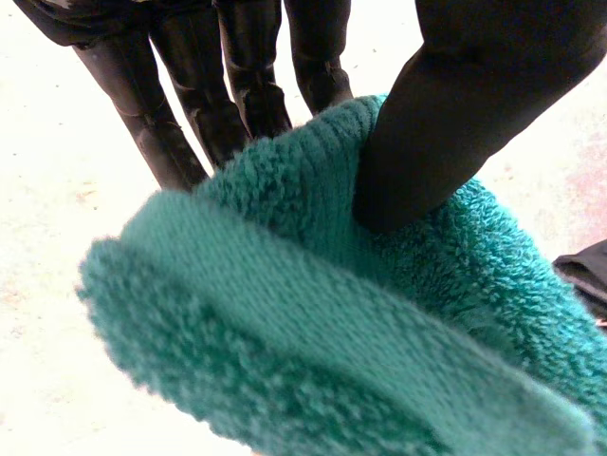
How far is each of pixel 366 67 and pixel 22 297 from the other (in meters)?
0.780

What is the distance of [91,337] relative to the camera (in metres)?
0.630

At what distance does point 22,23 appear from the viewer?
58.5 centimetres

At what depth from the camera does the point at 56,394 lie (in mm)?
613

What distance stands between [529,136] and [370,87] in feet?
1.626

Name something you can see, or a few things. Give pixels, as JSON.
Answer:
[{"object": "towel", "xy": [322, 322]}]

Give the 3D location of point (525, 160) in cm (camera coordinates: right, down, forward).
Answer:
(59.1, -19.0, 98.6)

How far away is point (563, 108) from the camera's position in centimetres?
103.3

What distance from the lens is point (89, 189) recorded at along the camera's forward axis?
2.048ft

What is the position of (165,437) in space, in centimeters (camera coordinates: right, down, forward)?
(-21.5, 31.8, 57.0)

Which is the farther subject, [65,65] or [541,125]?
[541,125]

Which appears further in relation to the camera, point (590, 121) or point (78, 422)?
point (590, 121)

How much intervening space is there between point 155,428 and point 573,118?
4.189ft

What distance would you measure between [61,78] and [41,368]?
476 mm

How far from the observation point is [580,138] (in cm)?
106.2

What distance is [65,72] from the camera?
1.992 ft

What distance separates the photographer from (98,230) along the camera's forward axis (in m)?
0.630
